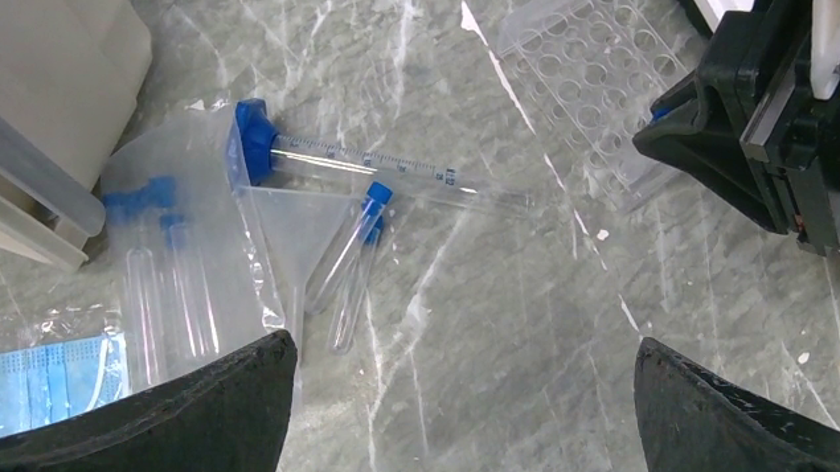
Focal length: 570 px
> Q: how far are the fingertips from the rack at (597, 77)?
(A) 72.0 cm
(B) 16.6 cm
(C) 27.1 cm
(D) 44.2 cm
C
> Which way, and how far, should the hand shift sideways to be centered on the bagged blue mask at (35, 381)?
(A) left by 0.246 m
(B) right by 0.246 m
A
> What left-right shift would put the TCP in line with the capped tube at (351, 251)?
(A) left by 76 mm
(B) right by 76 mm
A
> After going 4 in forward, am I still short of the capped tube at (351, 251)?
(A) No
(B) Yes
B
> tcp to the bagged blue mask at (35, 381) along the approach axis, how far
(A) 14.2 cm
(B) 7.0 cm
B
